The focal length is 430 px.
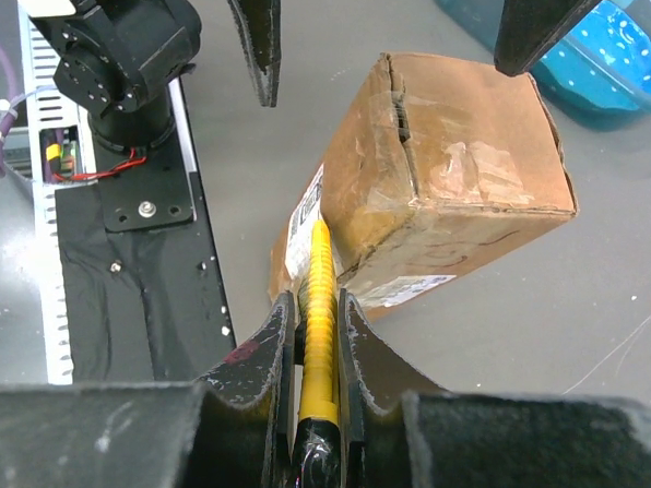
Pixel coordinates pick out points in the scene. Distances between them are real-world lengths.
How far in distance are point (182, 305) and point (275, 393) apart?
0.950 feet

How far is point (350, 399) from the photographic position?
75 mm

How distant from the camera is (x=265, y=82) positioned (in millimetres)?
124

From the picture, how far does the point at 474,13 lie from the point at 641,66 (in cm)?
24.8

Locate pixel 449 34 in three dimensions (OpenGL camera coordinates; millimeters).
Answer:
(152, 257, -519)

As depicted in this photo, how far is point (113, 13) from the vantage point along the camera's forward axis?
0.24m

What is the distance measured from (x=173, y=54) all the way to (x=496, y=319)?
34.5 cm

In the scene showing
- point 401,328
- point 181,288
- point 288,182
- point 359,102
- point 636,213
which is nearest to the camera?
point 359,102

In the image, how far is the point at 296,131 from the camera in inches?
16.60

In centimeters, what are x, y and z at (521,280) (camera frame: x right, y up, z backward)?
(19.4, -3.6, -41.8)

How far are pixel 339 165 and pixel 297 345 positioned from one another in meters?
0.10

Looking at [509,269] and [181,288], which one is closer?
[181,288]

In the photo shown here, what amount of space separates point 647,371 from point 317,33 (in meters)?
0.49

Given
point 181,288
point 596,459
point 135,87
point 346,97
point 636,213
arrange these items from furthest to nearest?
point 636,213 > point 346,97 > point 181,288 > point 135,87 > point 596,459

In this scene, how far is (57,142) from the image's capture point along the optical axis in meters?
0.36

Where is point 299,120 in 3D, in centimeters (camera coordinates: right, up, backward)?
(-2.5, 12.3, -42.7)

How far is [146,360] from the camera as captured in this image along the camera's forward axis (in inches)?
12.46

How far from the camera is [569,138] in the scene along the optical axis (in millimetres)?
501

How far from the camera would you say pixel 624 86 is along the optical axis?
16.61 inches

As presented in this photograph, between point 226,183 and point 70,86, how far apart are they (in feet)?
0.45

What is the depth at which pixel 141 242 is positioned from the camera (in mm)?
348

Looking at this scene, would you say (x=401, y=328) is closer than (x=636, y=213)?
Yes

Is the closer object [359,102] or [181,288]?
[359,102]
